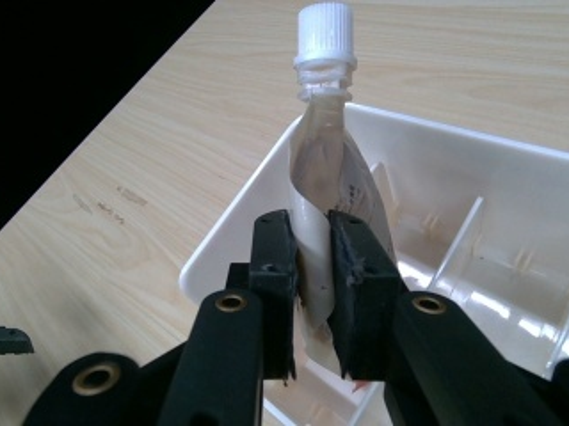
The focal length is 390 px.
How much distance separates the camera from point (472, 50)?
1.018ft

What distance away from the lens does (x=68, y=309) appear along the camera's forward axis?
0.320m

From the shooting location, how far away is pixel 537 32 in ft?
0.974

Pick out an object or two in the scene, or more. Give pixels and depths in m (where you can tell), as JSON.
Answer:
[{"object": "white divided tray", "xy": [516, 187], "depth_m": 0.170}, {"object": "soft spout pouch", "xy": [331, 189]}, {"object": "white screw cap", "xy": [328, 32], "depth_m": 0.094}]

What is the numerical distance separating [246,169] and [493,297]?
0.673 feet

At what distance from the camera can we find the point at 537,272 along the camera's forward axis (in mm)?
207

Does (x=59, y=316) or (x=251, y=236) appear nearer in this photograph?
(x=251, y=236)

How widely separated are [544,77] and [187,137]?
0.298 meters

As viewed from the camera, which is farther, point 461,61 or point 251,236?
point 461,61

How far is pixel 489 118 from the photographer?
27.4cm

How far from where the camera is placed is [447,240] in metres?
0.234

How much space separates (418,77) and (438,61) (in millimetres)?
21

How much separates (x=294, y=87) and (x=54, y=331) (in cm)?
30.0

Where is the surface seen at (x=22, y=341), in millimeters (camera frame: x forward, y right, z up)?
(237, -167, -82)

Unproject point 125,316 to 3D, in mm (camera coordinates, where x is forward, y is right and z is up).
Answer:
(296, -124, -81)

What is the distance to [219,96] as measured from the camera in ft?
1.302

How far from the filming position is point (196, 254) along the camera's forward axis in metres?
0.182

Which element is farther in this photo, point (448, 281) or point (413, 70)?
point (413, 70)
